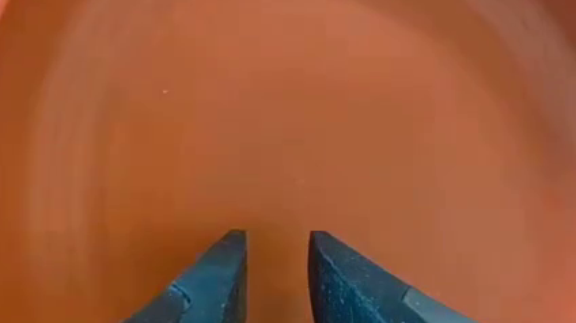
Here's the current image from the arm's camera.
I want to know how far the spot at x=417, y=223 is from the camera. Measure in cm.
15.1 cm

Next: the spot at x=560, y=249 or the spot at x=215, y=268, which is closer to the camera?
the spot at x=215, y=268

When you look at this picture and think about how far things are from the camera, which would you say is nearer, the spot at x=512, y=69 or the spot at x=328, y=11?
the spot at x=328, y=11

How far away does the spot at x=398, y=147 sit from the point where this was shot (cm)?
15.1 cm

